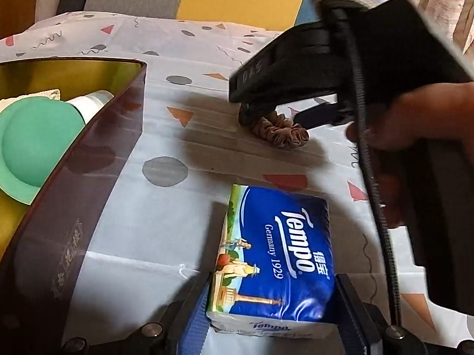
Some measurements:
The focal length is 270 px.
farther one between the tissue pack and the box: The tissue pack.
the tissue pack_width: 5.0 centimeters.
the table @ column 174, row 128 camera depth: 20.2 centimeters.
